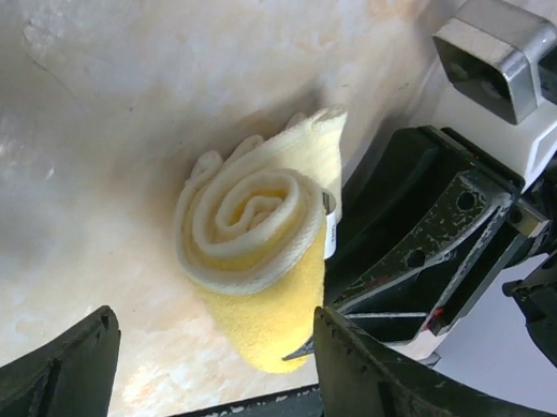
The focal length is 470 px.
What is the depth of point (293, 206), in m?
0.153
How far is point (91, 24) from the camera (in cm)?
12.0
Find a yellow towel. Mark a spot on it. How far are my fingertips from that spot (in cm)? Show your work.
Where the fingertips would meet: pixel (214, 317), depth ≈ 14.9 cm
Yellow towel: pixel (249, 222), depth ≈ 15.9 cm
Ahead = object depth − fingertip depth = 15.9 − 14.9 = 1.0 cm
Right of the fingertips ≈ 1.2 cm
Down from the fingertips ≈ -3.1 cm
Distance = √(ahead² + right² + down²) = √(1.0² + 1.2² + (-3.1)²) = 3.5 cm
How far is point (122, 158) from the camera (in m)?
0.152
